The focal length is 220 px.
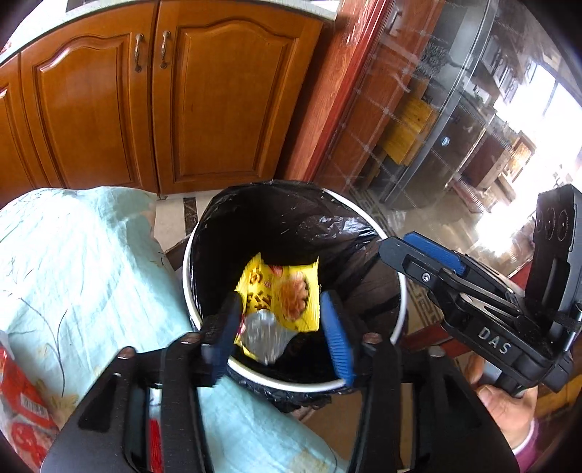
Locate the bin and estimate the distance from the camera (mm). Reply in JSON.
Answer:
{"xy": [189, 262], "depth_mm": 158}

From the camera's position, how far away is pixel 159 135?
1.846 ft

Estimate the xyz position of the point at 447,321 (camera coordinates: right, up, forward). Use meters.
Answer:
(0.078, -0.038, 0.078)

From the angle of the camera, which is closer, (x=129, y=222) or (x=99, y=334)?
(x=99, y=334)

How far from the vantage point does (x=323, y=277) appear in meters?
0.301

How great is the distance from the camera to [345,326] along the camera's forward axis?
0.083 meters

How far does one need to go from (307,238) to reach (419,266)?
0.172 metres

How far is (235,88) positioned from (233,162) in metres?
0.284

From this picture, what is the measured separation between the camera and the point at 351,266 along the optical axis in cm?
26.6

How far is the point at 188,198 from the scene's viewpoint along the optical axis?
2.793ft

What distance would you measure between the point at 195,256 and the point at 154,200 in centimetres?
18.7

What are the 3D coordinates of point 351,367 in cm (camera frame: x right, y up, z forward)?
(2.4, -4.3, 6.4)

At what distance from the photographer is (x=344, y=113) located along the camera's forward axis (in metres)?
0.532

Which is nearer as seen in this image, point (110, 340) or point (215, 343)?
point (215, 343)

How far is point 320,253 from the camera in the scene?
288mm

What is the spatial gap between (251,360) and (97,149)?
74.9 cm

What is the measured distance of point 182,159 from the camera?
68.0 cm

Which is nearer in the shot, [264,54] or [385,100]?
[385,100]
